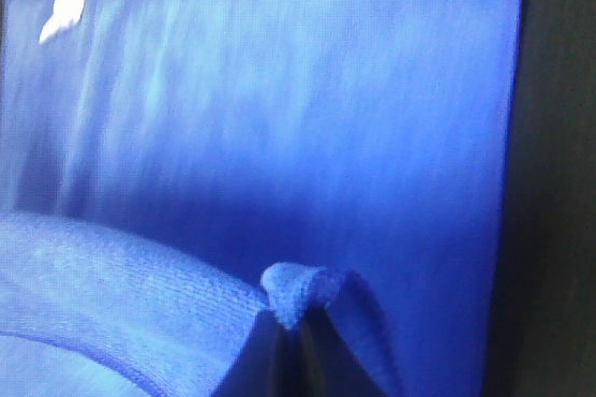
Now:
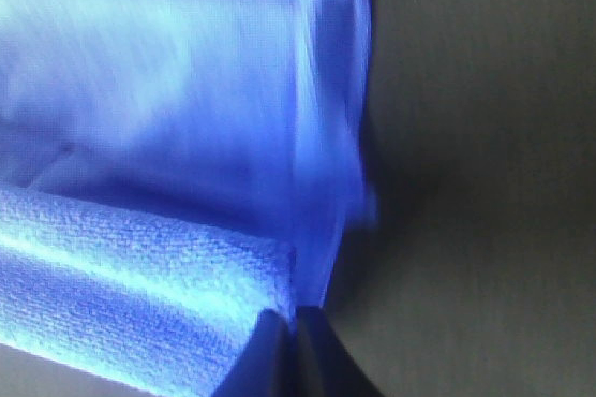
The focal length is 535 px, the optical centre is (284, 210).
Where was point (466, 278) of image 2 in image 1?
out of view
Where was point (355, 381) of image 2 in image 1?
on the gripper
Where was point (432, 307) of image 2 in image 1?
out of view
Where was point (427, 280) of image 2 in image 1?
out of view
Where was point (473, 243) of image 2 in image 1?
out of view
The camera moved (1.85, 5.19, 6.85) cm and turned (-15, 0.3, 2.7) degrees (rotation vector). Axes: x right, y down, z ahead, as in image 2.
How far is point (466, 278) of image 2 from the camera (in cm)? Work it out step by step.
Match in image 1: out of view, so can't triangulate
Depth by eye ≈ 17.5 cm
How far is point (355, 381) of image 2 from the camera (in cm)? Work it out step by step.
Match in image 1: it moves with the camera, so can't triangulate
Depth by eye ≈ 8.6 cm
